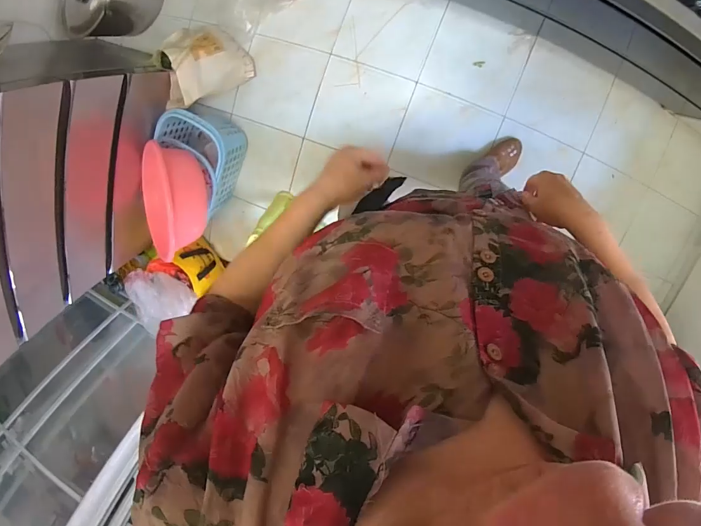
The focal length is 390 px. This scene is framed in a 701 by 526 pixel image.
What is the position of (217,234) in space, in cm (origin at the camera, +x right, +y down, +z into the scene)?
(-53.6, -10.4, 150.4)

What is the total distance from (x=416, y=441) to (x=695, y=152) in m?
1.433

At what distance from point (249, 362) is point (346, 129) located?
1.125 m

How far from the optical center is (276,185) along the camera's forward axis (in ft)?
4.500

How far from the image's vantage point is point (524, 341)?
0.795ft

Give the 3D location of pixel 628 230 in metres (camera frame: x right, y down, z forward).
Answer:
(0.949, -0.098, 1.095)

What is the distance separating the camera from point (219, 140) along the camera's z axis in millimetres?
1098

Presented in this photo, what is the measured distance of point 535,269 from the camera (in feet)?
0.929

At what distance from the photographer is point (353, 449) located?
6.47 inches

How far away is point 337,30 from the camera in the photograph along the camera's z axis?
1.089 m

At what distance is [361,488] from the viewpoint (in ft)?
0.500

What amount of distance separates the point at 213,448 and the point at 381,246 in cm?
18.7

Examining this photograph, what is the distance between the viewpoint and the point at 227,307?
0.376m

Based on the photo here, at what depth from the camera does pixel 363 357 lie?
0.227 metres

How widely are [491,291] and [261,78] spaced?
47.23 inches

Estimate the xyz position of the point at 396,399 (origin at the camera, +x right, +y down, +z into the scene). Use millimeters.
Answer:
(23, 77, 209)

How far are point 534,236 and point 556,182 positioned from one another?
19.8 cm
